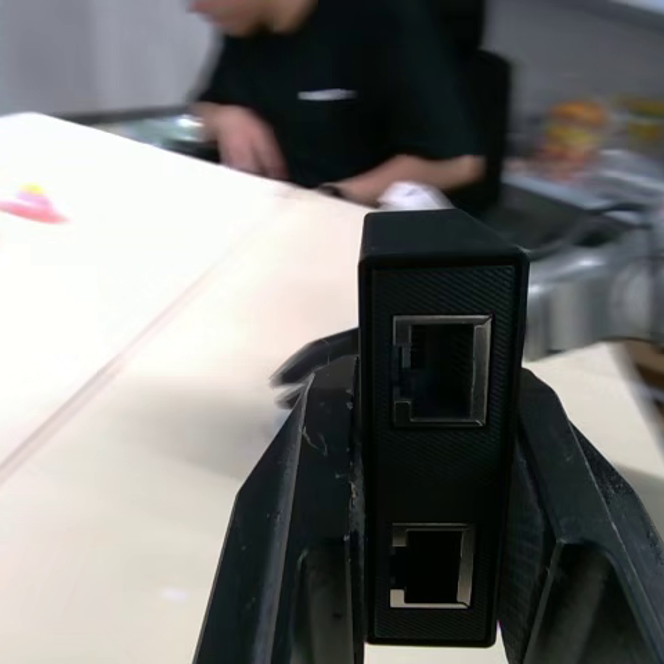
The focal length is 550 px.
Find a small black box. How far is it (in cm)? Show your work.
Pixel: (443, 287)
Edge pixels: (360, 427), (515, 427)
Apparent size = 515 - 360 = 155 px
True size ≈ 2.0 cm
Distance = focal length · true size / apparent size = 550 · 2.0 / 155 = 7.1 cm
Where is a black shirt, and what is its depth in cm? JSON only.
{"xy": [354, 90], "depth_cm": 86.9}
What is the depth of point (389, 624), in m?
0.078
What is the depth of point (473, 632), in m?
0.077
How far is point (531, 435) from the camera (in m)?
0.071
